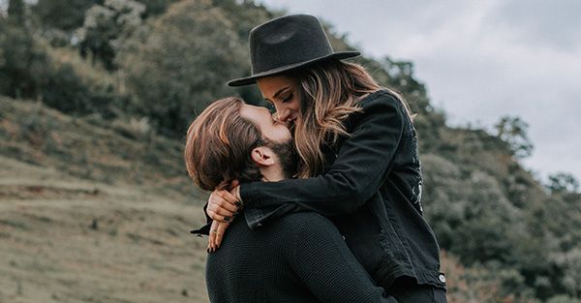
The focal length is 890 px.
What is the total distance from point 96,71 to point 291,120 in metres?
31.8

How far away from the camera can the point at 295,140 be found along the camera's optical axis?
2.27 metres

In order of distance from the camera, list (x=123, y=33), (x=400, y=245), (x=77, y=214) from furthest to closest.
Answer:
(x=123, y=33), (x=77, y=214), (x=400, y=245)

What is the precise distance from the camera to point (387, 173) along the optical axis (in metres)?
2.29

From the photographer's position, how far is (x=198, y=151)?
2184mm

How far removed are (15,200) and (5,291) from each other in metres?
7.61

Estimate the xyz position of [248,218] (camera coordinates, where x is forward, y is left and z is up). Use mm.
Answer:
(2135, 101, -160)

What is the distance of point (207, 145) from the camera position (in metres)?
2.16

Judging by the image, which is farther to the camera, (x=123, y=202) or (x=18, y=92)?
(x=18, y=92)

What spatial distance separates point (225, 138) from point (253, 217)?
0.20 m

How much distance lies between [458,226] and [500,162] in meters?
16.5

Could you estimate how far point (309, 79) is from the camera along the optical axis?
2473 mm

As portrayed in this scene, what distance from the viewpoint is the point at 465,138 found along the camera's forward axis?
44844mm

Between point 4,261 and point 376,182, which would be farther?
point 4,261

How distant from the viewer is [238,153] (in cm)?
217

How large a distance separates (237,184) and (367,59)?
3631 centimetres

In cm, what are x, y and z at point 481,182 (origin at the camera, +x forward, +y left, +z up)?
(3150, -675, -109)

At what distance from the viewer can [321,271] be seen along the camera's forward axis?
6.61ft

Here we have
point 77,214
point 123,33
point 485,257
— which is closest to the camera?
point 77,214

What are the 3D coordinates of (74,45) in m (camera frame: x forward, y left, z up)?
(38.06, 9.23, 4.54)

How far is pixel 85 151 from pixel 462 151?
2092 cm

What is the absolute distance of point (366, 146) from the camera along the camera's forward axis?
2242 mm

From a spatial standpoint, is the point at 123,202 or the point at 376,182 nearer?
the point at 376,182
